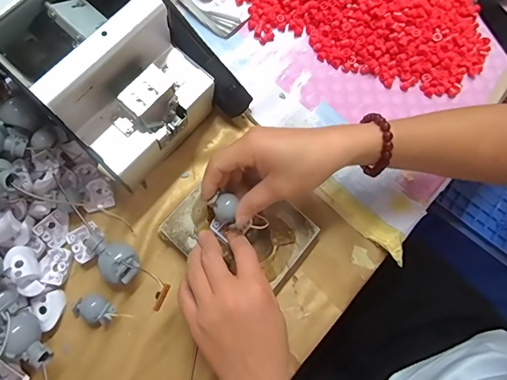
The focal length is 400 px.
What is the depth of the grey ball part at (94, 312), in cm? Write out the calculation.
Edges: (80, 298), (109, 322)
Real size ≈ 3.3 cm
Size in pixels = √((109 − 80)² + (322 − 298)²) = 38 px
Depth = focal length × real size / size in pixels = 400 × 3.3 / 38 = 34.7 cm
